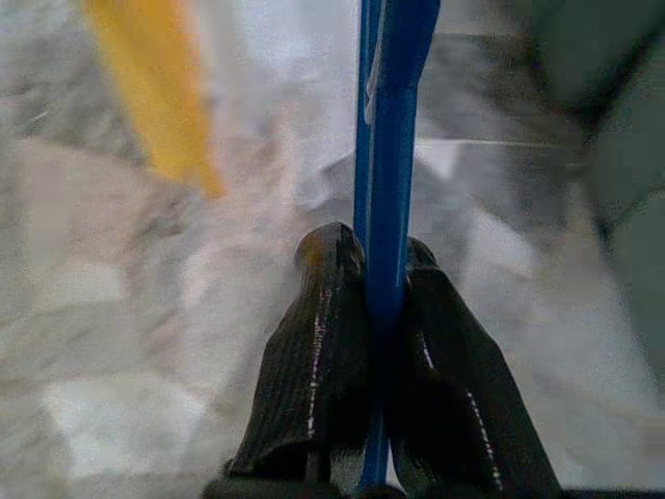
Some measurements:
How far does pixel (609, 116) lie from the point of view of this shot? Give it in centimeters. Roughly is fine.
75 cm
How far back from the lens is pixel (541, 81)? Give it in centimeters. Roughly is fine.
88 cm
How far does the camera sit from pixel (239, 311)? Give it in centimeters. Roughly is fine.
77 cm
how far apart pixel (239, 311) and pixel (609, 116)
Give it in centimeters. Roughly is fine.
75 cm
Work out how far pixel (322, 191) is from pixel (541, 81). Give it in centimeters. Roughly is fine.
52 cm
